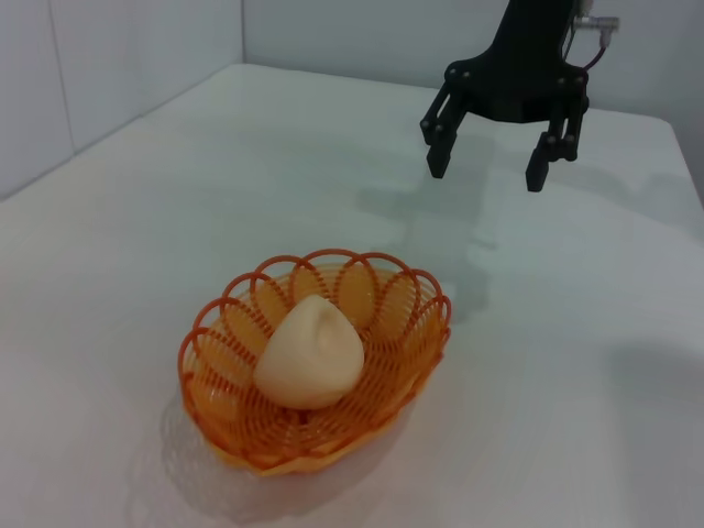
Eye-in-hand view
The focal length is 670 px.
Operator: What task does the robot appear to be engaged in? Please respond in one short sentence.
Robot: The robot appears to be picking up an item from a container or placing one into it.
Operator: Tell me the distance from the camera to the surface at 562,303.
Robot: 19.3 inches.
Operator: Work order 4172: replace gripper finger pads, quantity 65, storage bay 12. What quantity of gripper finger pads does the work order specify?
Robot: 65 finger pads
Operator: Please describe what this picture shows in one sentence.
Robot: A pale, rounded object rests in an orange woven basket on a white surface, with a black two-fingered gripper above the surface in the background.
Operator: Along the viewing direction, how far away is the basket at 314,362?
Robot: 13.4 inches.
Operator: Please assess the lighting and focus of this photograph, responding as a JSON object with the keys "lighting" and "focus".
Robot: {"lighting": "bright and diffuse, with soft shadows", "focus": "slightly soft"}
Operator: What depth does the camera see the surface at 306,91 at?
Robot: 34.5 inches.
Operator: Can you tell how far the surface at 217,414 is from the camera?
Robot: 13.4 inches.
